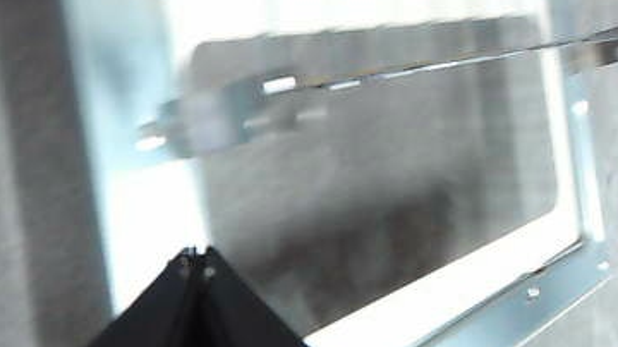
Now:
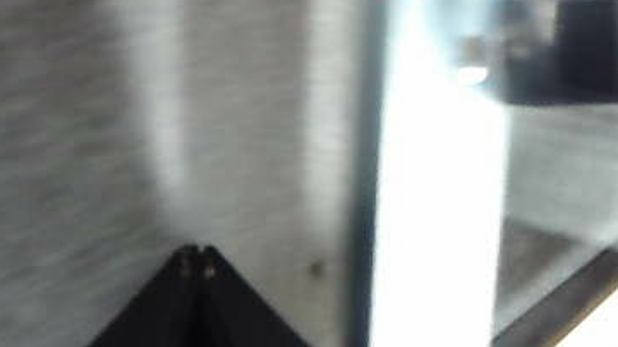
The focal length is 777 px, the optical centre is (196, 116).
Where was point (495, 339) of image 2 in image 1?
out of view
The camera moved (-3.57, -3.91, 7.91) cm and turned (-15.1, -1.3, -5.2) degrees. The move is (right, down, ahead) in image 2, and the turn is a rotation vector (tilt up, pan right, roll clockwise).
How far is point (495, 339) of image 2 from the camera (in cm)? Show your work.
Match in image 1: out of view, so can't triangulate
Depth ≈ 21.5 cm
